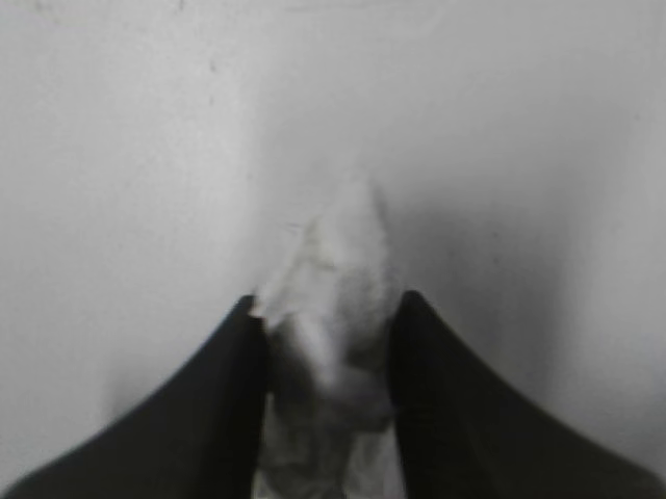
<question>Checking: how far is the spot at pixel (27, 426) from my camera right now, in cm? No need to be exact.</question>
<answer>13</answer>
<question>What distance is there between the spot at pixel (55, 209) and the spot at pixel (372, 69), in cm? No need to be exact.</question>
<answer>8</answer>
<question>depth from camera for the spot at pixel (55, 209)
Answer in cm. No need to be exact.</question>
<answer>13</answer>
<question>What's the camera's distance to the spot at pixel (334, 189), in cm? No need to be exact.</question>
<answer>13</answer>
